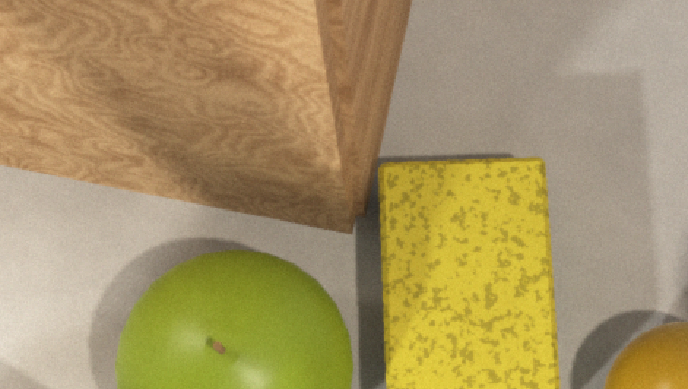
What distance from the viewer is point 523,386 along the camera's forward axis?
17.61 inches

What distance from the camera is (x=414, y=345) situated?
17.82 inches

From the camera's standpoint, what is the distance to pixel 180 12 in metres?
0.314

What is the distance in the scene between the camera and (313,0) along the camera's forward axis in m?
0.290

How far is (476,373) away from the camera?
44.9 cm

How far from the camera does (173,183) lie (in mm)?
480

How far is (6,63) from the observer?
15.09 inches

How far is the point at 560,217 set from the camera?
1.626 ft

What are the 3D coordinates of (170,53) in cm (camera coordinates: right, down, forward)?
(-4.3, -3.5, 34.4)

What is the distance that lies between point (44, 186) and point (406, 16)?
148 mm

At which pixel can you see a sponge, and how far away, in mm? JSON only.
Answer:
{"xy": [468, 294], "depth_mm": 456}

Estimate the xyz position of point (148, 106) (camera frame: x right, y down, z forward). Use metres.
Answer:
(-0.056, -0.025, 0.393)
